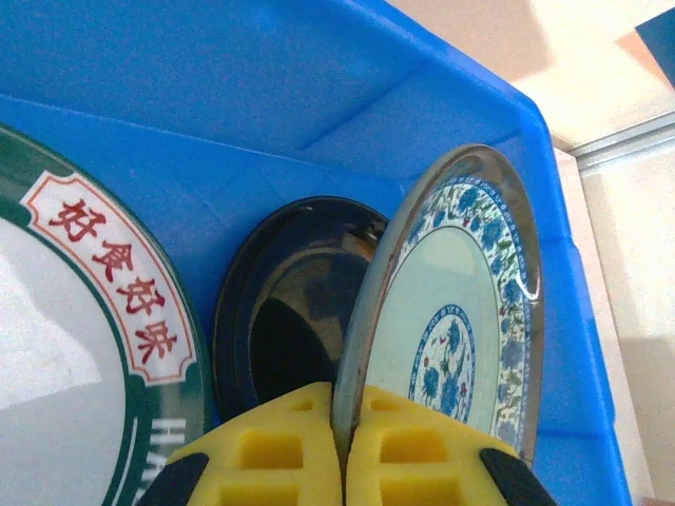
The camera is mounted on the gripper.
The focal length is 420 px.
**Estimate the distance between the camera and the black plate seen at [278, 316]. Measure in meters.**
I'd estimate 0.177 m.

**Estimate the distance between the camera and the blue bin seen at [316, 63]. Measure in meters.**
I'd estimate 0.145 m.

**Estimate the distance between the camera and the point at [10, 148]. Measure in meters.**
I'd estimate 0.120 m.

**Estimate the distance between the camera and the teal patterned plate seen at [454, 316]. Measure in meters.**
I'd estimate 0.147 m.

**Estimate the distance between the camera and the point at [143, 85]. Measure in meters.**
I'd estimate 0.141 m.

